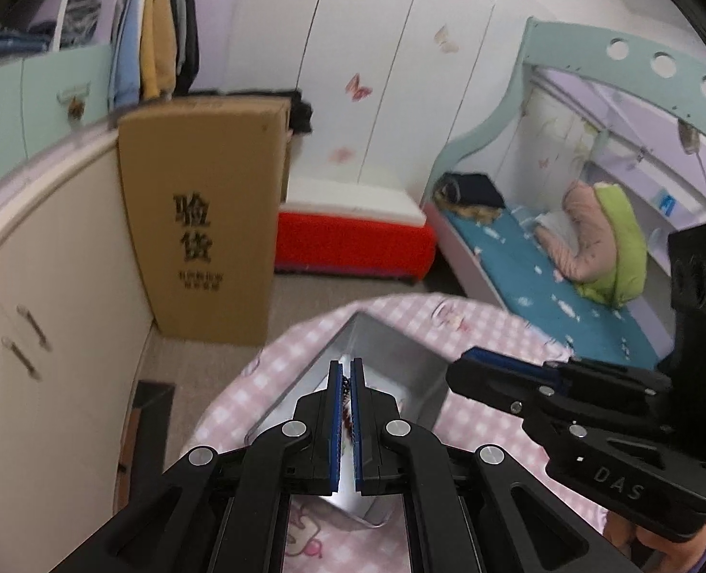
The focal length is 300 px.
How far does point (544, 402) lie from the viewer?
8.9 cm

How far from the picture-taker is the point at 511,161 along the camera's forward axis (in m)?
1.479

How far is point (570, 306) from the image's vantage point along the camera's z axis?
105.0 cm

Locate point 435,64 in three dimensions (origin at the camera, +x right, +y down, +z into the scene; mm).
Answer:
(400, -1066, 1089)

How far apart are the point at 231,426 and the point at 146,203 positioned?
0.725m

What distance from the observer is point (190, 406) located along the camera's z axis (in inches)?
32.97

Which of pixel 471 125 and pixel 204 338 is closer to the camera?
pixel 204 338

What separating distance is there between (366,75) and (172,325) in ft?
4.420

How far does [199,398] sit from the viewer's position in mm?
869

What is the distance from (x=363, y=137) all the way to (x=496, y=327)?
1243 millimetres

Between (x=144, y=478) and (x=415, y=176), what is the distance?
1.782 meters

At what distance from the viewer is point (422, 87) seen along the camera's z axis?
1.168m

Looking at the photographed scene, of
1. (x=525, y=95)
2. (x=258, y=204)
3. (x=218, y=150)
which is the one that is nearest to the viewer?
(x=218, y=150)

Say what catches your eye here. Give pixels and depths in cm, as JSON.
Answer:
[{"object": "open metal tin", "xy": [398, 360], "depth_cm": 25.4}, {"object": "bed", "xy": [542, 278], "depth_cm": 114.1}]

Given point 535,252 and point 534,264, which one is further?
point 535,252

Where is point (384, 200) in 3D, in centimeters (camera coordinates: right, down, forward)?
(14.9, -41.0, 137.3)

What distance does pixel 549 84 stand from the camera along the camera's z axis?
3.632 ft

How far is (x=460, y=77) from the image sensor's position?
3.724ft
